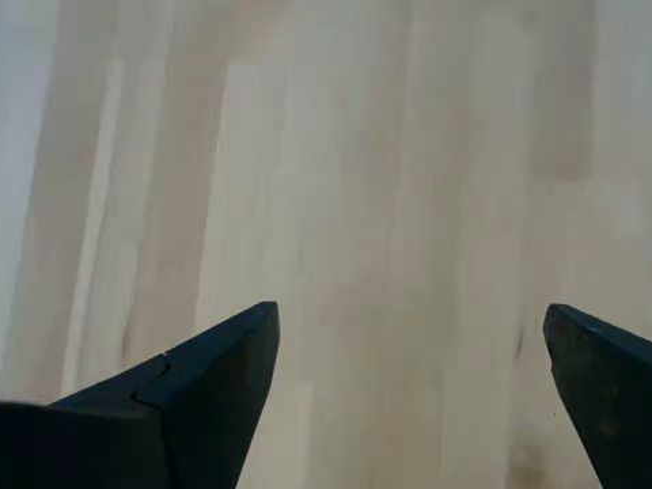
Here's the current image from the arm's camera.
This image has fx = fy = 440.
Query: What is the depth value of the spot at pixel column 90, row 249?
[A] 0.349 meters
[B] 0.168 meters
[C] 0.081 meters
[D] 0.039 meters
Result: [A]
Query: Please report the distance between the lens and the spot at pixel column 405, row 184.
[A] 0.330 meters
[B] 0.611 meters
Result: [A]
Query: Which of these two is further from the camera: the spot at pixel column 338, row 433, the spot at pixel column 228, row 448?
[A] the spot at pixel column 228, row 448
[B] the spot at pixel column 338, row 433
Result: [B]
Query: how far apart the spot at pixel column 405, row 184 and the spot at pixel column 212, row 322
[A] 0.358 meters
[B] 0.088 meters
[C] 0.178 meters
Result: [C]
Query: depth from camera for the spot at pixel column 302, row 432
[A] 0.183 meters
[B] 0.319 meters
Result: [B]
